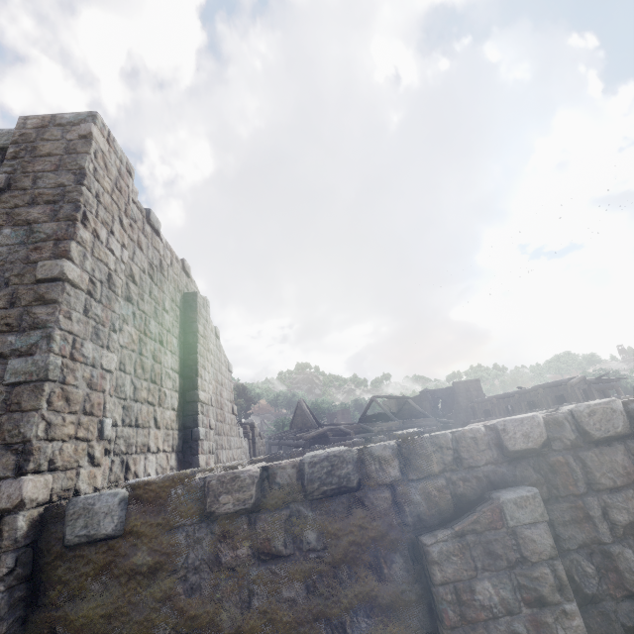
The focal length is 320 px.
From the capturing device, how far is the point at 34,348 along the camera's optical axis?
3832 mm

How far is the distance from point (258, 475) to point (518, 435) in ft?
10.2

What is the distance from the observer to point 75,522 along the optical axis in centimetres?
338

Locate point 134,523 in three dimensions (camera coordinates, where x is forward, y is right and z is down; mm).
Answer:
(3434, -1980, 2237)

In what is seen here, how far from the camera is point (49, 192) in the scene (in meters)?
4.74

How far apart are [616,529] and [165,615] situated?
488 cm

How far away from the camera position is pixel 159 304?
25.6 feet

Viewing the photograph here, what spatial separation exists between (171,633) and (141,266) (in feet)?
20.7

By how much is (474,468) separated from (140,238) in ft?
25.2

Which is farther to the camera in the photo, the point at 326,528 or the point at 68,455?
the point at 68,455

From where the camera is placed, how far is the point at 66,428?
12.9 feet

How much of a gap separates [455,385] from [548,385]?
16.6 meters

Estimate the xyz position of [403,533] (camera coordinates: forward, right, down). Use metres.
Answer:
(3.46, 0.95, 2.36)

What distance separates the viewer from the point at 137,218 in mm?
7184

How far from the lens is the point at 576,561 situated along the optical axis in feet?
11.2

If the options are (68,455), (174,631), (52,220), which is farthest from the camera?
(52,220)

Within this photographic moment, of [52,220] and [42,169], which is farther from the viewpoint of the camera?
[42,169]

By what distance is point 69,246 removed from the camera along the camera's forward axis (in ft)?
14.5

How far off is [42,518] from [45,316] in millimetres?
2304

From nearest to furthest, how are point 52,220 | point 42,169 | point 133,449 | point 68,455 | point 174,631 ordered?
point 174,631 < point 68,455 < point 52,220 < point 42,169 < point 133,449

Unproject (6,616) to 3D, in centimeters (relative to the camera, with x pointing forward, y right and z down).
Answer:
(293, -287, 277)

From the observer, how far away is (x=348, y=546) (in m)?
3.40

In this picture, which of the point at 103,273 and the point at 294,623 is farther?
the point at 103,273
